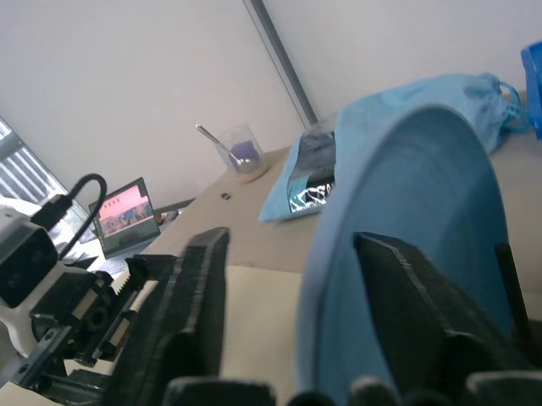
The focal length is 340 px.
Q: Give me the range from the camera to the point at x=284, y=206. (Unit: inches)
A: About 21.8 in
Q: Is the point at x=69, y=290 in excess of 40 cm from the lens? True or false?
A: False
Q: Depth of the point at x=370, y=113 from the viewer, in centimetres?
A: About 58.3 cm
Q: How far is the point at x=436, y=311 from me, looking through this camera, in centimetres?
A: About 6.2 cm
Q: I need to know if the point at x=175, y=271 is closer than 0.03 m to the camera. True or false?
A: False
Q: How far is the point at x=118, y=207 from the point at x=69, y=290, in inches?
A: About 33.6 in
